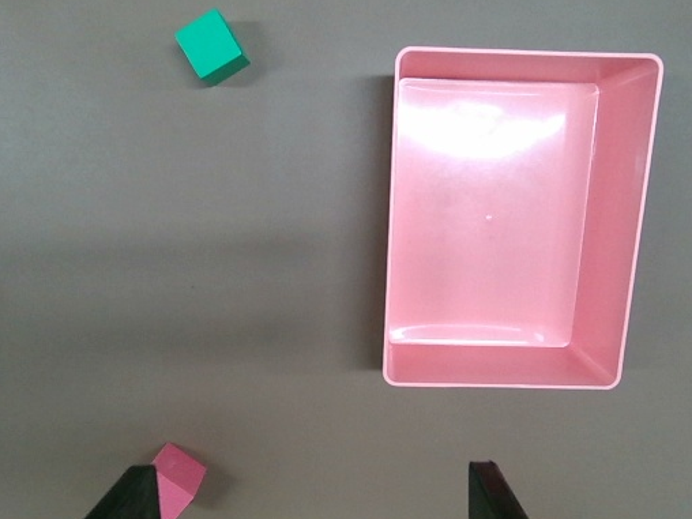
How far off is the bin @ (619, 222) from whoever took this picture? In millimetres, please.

535 mm

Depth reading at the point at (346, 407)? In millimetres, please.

639 mm

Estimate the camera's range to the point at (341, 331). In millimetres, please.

621 mm

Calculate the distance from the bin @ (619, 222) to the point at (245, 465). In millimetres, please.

516 mm

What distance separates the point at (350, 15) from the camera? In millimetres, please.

557 mm

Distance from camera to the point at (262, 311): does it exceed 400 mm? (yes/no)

Yes

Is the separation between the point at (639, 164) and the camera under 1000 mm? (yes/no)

Yes

